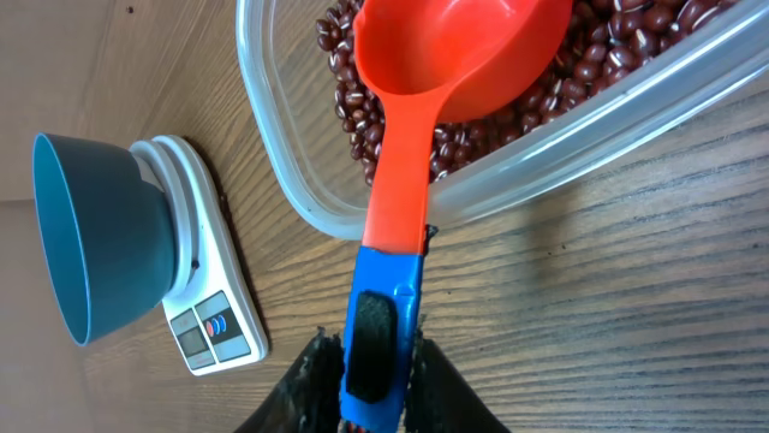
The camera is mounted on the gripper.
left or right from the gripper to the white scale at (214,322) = left
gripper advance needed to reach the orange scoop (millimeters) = 65
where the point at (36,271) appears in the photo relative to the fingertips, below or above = above
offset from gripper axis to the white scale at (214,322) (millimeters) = left 144, then down 151
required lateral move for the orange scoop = right
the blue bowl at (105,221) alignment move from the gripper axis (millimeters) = left 186, then down 41
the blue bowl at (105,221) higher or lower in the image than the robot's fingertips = higher
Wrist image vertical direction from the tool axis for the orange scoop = up
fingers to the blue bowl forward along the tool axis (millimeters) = 160
